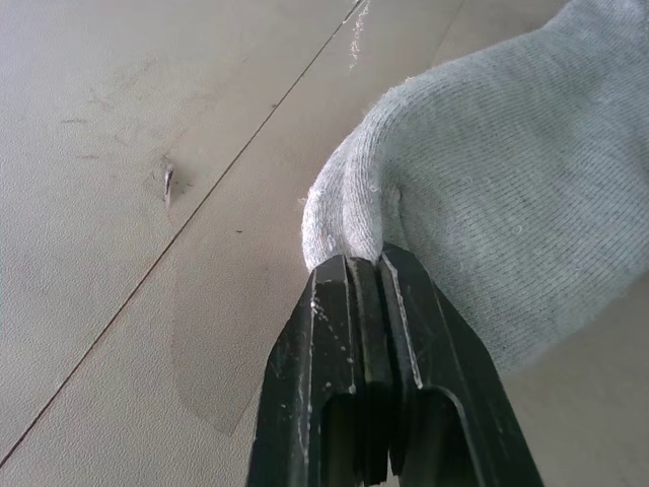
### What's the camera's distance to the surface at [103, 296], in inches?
4.3 inches

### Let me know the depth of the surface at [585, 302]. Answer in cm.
10.0 centimetres

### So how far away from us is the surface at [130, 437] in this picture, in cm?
9.4 centimetres

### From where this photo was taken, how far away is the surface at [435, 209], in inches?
4.0 inches

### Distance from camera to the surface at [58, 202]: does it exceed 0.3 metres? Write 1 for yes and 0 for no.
0

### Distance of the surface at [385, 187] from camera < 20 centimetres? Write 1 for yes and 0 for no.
1

